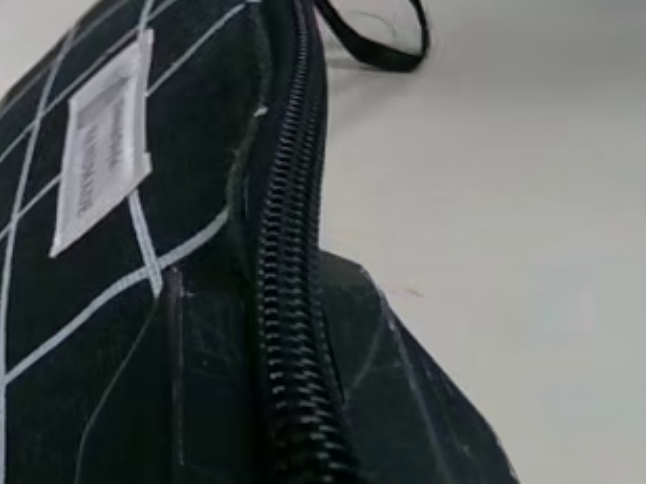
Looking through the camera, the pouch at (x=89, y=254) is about 5.3 inches away.
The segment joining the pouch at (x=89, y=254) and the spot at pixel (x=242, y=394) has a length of 3.1 inches.
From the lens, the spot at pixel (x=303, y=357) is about 2.7 inches away.
